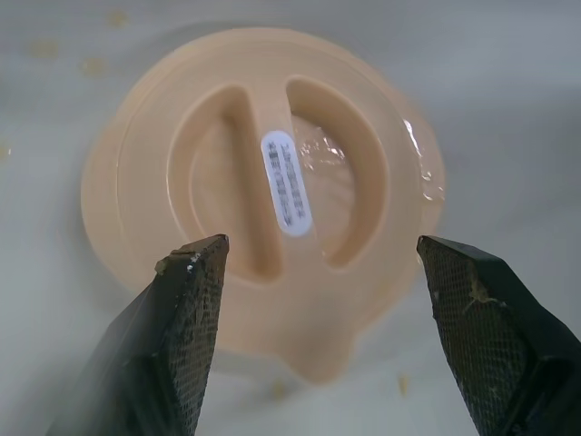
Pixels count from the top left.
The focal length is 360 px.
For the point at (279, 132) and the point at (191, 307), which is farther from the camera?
The point at (279, 132).
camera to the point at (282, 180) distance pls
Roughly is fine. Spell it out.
One hundred thirty-one millimetres.
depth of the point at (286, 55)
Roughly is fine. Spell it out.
One hundred forty-five millimetres.
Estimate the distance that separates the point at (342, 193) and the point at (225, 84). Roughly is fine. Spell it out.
Sixty-four millimetres.
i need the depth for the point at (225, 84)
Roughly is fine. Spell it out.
One hundred thirty-seven millimetres.
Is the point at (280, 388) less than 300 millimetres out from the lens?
Yes.
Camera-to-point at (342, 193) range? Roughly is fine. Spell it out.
One hundred fifty millimetres.
